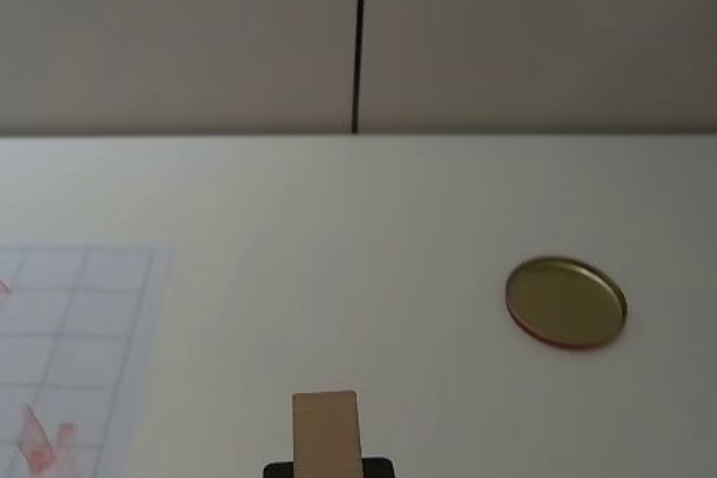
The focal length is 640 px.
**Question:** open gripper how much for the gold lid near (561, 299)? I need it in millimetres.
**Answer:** Around 65 mm across.

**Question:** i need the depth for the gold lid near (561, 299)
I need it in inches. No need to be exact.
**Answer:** That's 14 in.

